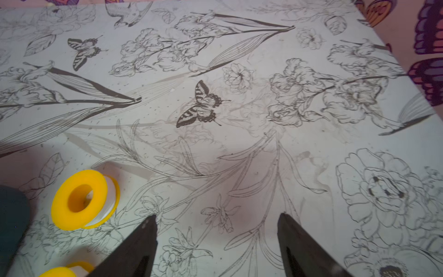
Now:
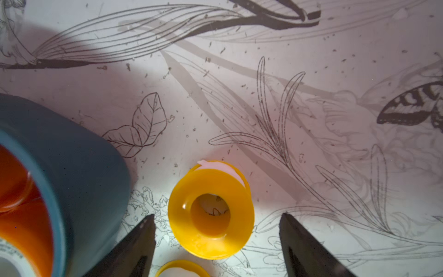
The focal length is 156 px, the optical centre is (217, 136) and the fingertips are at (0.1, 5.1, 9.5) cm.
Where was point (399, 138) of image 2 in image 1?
[188, 130]
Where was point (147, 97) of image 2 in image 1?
[52, 156]
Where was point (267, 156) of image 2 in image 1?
[126, 162]
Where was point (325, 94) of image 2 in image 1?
[150, 124]
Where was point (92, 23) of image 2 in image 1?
[22, 131]
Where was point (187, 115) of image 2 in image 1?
[77, 157]
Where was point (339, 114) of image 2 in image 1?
[159, 129]
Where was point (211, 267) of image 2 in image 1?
[94, 257]
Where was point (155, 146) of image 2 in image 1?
[54, 183]
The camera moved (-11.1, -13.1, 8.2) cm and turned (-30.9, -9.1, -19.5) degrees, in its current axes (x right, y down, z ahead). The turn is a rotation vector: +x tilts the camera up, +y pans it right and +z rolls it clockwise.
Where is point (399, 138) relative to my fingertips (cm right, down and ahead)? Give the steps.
In image 1: (188, 130)
Lens distortion: small
Corrected for the turn = (188, 130) rotated by (30.9, 9.1, 19.5) degrees = (231, 29)
Parallax in x = 231 − 399 = -168 px
Pixels from centre = 231 − 217 = 14 px
Depth = (focal length × move right − pixels from centre × move ahead) / parallax = (156 × (-11.1) − 14 × 8.2) / (-168) = (-1731.6 − 114.8) / (-168) = -1846.4 / (-168) = 11.0 cm
Right of the camera = (x − centre x) × depth / focal length = (399 − 217) × 11.0 / 156 = 12.8 cm
Down from the camera = (y − centre y) × depth / focal length = (138 − 136) × 11.0 / 156 = 0.1 cm
Offset = (right, down, depth) − fingertips = (12.8, 0.1, 11.0) − (0.1, 5.1, 9.5) = (12.7, -5.0, 1.5) cm
Between the fingers? no
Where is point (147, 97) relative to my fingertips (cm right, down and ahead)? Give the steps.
In image 1: (52, 156)
Lens distortion: small
Corrected for the turn = (52, 156) rotated by (30.9, 9.1, 19.5) degrees = (92, 16)
Parallax in y = 16 − 97 = -81 px
Pixels from centre = 16 − 136 = -120 px
Depth = (focal length × move down − pixels from centre × move ahead) / parallax = (156 × (-13.1) − (-120) × 8.2) / (-81) = (-2043.6 − (-984)) / (-81) = -1059.6 / (-81) = 13.1 cm
Right of the camera ≈ -5.9 cm
Down from the camera ≈ -3.1 cm
Offset = (right, down, depth) − fingertips = (-5.9, -3.1, 13.1) − (0.1, 5.1, 9.5) = (-6.0, -8.2, 3.6) cm
Between the fingers? no
